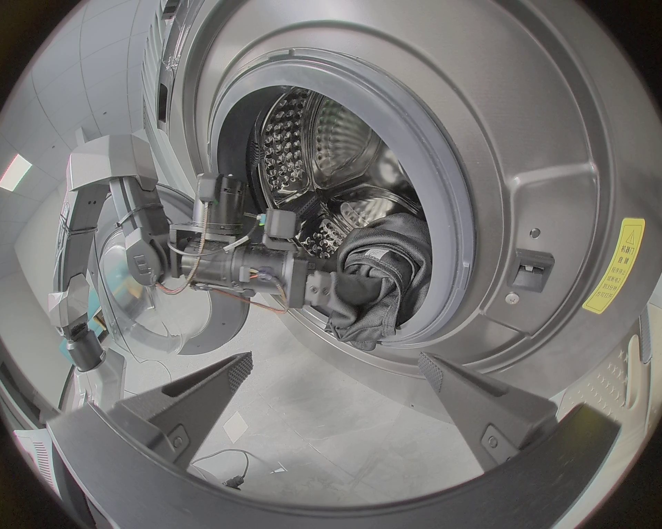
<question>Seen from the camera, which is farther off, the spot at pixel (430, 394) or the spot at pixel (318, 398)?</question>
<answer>spot at pixel (318, 398)</answer>
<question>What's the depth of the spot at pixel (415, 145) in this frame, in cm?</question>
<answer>6.6</answer>
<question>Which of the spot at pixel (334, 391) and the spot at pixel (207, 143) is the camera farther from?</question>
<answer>spot at pixel (334, 391)</answer>
